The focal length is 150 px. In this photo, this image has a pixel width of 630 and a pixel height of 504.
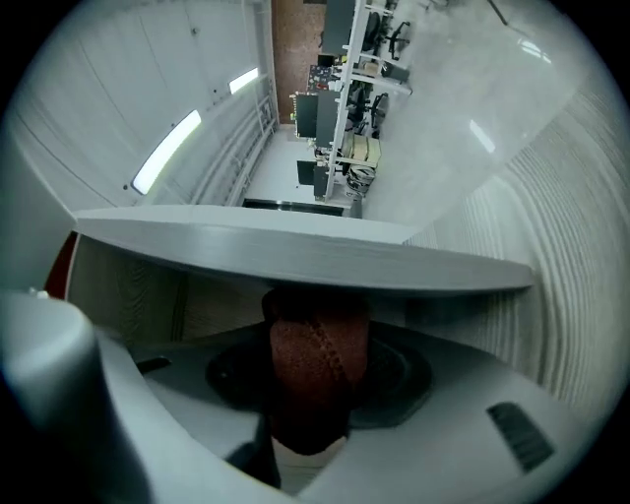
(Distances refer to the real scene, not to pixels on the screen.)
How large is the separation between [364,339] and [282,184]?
3.574 m

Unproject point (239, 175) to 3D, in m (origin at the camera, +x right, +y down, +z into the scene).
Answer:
(-1.712, -1.604, 2.864)

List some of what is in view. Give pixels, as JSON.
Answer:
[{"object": "rust-brown cloth", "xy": [313, 370]}, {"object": "grey shelf board", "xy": [294, 250]}]

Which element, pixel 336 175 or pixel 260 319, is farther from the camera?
pixel 336 175

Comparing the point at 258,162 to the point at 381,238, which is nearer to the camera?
the point at 381,238

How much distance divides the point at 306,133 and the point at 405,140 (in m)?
1.296

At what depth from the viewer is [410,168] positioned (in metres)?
1.241

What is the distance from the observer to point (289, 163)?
3296mm

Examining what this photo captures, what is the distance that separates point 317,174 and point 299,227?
2677 millimetres

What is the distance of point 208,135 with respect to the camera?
1.821 m

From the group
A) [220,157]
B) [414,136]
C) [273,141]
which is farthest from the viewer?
[273,141]

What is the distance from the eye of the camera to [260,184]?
3.171 meters

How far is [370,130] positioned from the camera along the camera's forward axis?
2.124 metres

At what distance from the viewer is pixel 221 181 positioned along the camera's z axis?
94.96 inches

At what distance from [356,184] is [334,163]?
22.98 inches

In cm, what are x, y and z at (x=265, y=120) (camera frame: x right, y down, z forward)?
(-144.8, -355.2, 324.2)

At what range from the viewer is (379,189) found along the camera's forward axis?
207.5cm

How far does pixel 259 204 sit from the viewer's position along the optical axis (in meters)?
3.135
